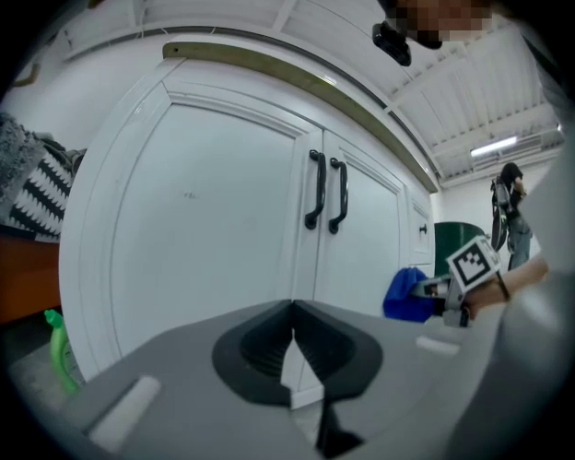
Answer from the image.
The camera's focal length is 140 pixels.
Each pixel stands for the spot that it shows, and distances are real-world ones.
point (322, 299)–point (197, 230) distance ... 18 cm
depth at point (197, 230) ... 13 cm
farther object (point (331, 148) | point (169, 167)) ... point (331, 148)
closer one (point (302, 307), point (329, 166)) ... point (302, 307)
depth at point (370, 294) ... 22 cm
distance point (302, 307) to point (329, 166) ... 20 cm
measured distance point (331, 148) to point (370, 294) ... 27 cm
depth to point (322, 299) ... 17 cm
